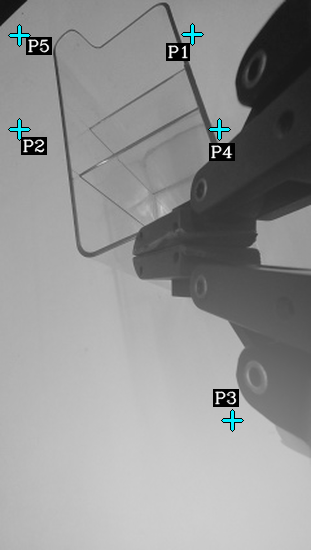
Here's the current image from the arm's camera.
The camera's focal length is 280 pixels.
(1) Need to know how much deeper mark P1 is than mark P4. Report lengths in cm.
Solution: 3.3 centimetres.
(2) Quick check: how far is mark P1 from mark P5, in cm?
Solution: 27.6 centimetres.
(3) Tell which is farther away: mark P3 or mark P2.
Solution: Mark P2.
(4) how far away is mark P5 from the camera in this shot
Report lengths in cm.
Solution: 37.6 centimetres.
